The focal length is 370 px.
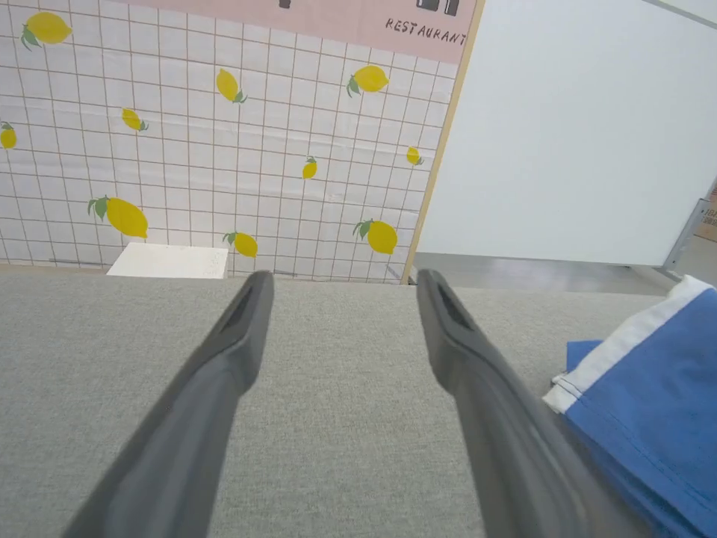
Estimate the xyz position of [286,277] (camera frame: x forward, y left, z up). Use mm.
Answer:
(902, 181, -20)

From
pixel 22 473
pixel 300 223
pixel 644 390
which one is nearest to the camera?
pixel 22 473

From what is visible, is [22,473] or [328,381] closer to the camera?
[22,473]

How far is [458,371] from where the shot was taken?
81mm

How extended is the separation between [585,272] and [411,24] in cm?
115.0

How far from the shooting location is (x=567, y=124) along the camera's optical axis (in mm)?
1045

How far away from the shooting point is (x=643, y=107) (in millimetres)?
1079

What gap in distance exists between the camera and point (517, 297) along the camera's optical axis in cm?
45.3

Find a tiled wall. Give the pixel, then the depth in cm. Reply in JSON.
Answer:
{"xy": [151, 134], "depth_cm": 68.4}

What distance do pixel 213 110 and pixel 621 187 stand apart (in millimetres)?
1251

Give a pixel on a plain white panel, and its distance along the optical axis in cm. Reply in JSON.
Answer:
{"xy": [600, 134], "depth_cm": 108.9}

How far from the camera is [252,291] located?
3.71 inches

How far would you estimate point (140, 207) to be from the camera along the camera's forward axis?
752 mm

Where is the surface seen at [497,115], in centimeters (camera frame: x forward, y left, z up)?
(98.2, -37.2, 41.3)

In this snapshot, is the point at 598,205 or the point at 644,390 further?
the point at 598,205

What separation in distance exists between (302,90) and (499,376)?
75.7 centimetres

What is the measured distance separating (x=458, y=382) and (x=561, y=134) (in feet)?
3.929

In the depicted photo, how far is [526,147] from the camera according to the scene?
3.454ft

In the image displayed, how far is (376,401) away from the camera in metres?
0.255
